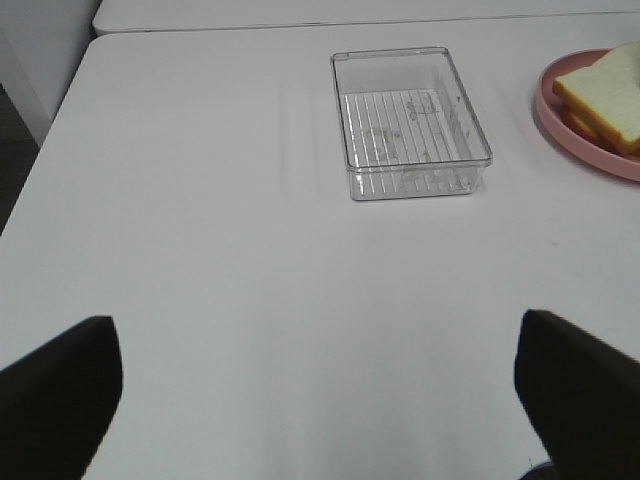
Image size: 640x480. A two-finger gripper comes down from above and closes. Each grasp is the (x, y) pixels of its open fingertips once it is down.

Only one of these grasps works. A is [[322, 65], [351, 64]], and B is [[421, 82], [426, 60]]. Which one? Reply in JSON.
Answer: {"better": "B", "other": "misses"}

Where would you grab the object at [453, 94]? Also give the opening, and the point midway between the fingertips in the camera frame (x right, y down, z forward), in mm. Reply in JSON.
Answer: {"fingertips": [[437, 128], [484, 125]], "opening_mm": 49, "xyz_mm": [150, -96, 519]}

